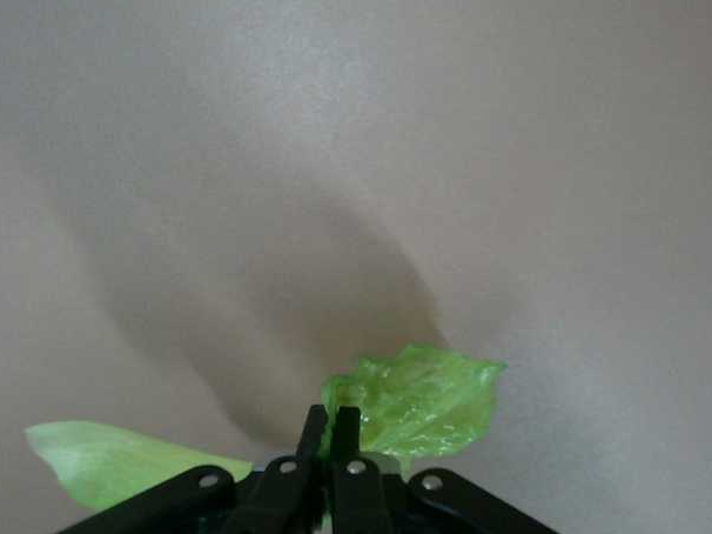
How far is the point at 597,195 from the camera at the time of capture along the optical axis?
0.713 feet

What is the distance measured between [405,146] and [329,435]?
0.138 meters

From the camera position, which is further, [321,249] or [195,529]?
[321,249]

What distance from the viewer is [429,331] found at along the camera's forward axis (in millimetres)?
229

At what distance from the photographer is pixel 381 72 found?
214 mm

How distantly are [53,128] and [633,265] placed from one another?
0.292 metres

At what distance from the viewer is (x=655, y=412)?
0.758ft

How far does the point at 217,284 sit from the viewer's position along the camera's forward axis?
0.230 meters

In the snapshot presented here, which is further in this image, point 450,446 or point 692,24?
point 692,24

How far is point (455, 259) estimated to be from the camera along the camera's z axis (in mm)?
224

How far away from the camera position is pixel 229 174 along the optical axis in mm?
223

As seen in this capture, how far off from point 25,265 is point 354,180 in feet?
0.572

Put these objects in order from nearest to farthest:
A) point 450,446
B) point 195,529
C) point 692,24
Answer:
point 195,529, point 450,446, point 692,24

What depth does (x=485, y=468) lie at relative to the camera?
0.239 metres

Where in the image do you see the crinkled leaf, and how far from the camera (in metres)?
[423,400], 0.174 metres

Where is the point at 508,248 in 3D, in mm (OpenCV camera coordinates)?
(75, -9, 222)

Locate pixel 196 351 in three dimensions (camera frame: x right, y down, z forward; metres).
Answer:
(-0.082, 0.044, 0.236)

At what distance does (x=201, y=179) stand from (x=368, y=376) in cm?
12.6
